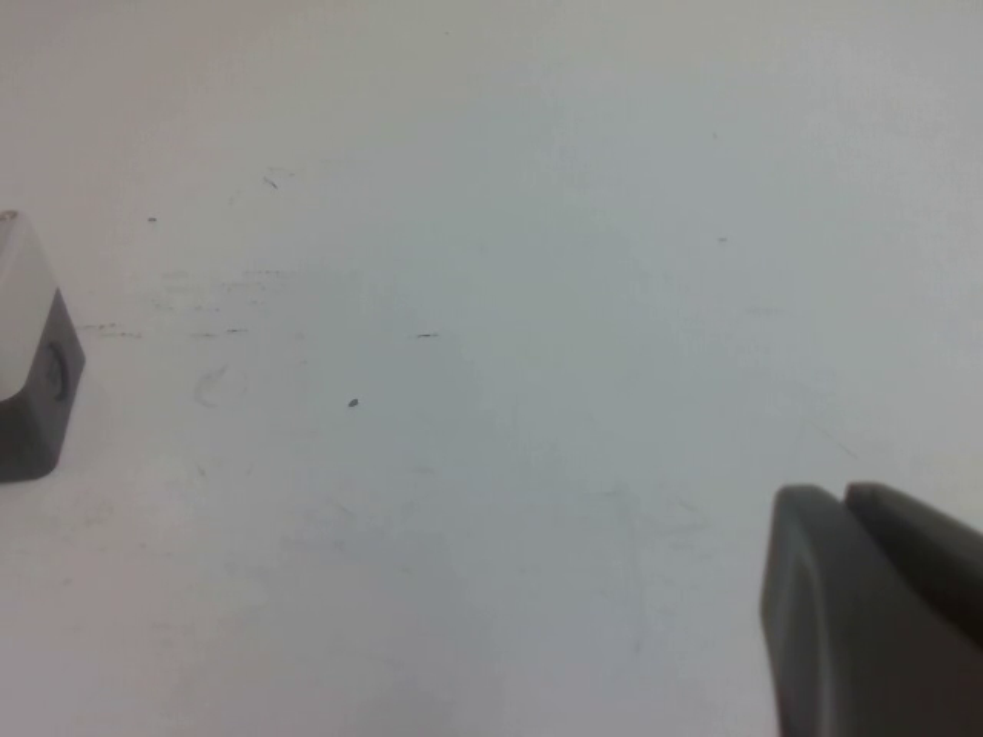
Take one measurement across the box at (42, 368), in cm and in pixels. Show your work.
True size ≈ 7.9 cm
Edge pixels: (42, 251), (42, 476)
Size in pixels = 476 − 251 = 225 px
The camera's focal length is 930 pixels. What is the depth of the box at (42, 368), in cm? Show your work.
Depth = focal length × true size ÷ size in pixels = 930 × 7.9 ÷ 225 = 32.7 cm
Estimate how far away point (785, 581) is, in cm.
10.7
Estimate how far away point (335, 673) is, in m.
0.257
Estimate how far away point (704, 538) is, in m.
0.285
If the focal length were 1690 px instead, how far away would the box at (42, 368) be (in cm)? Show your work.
Depth = focal length × true size ÷ size in pixels = 1690 × 7.9 ÷ 225 = 59.3 cm
